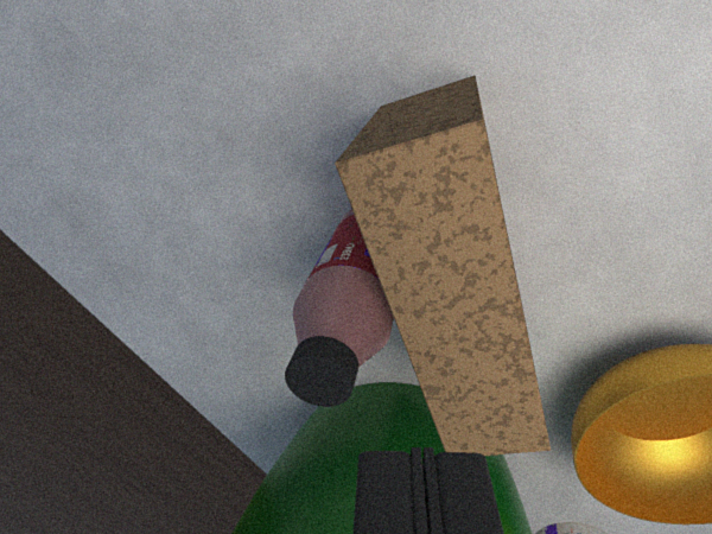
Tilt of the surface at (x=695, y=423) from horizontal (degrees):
0
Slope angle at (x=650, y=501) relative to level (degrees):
81
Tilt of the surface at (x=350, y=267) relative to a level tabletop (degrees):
90
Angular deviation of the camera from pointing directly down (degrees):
33
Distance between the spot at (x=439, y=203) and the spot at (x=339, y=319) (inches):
2.8
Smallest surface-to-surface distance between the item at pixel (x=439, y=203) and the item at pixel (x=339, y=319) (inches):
0.3
